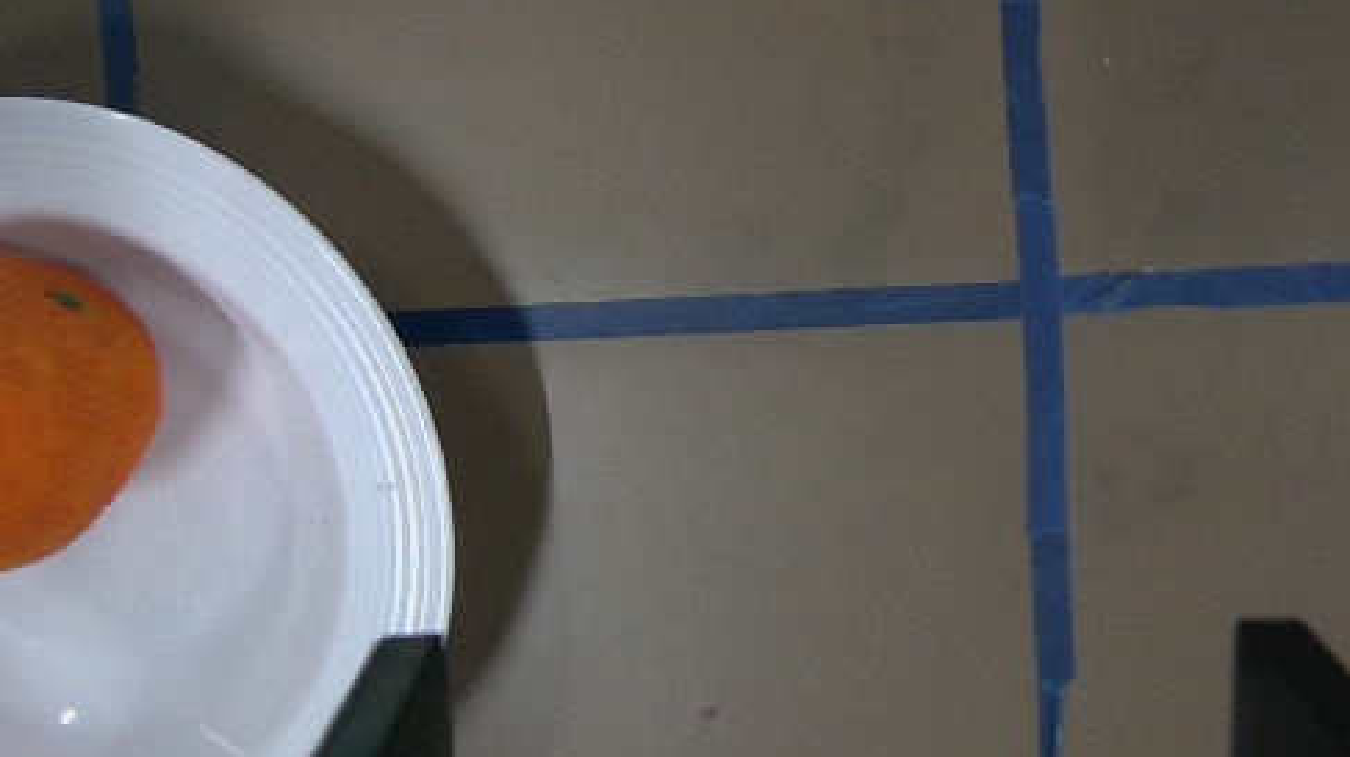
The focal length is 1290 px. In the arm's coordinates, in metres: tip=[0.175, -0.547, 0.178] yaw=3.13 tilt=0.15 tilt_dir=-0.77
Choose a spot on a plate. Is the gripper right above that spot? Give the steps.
Plate: at (95, 697)
Going straight down, the gripper lands at: (861, 402)
Gap right in the image ≈ -0.216 m
Gap up in the image ≈ -0.081 m
Image right, in the arm's axes = (cos(yaw), sin(yaw)) = (cos(3.13), sin(3.13)) = (-1.000, 0.012)
Image up, in the arm's axes = (-sin(yaw), cos(yaw)) = (-0.012, -1.000)
Move = gap right × image right + gap up × image up = -0.216 × (-1.000, 0.012) + (-0.081) × (-0.012, -1.000) = (0.217, 0.078) m
New position = tip + move = (0.175, -0.547) + (0.217, 0.078) = (0.392, -0.469) m
Length of the move = √(0.217² + 0.078²) = 0.231 m
Lined up (within 0.02 m)? 0.231 ≥ 0.02, so no
